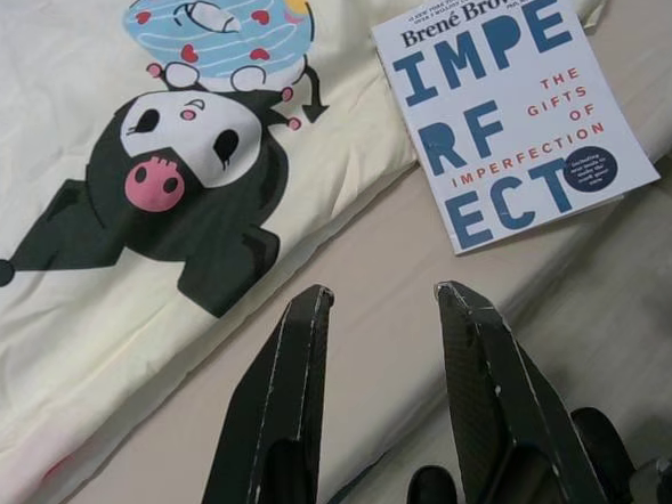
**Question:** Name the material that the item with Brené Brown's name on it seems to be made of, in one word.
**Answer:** Paper

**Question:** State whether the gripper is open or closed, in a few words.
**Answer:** The gripper is open.

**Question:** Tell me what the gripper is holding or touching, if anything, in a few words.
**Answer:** Nothing

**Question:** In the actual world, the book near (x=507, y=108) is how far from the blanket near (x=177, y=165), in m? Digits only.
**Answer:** 0.237

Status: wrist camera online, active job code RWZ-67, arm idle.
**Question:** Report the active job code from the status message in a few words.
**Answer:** RWZ-67

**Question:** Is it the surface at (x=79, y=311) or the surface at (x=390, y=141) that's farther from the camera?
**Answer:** surface at (x=390, y=141)

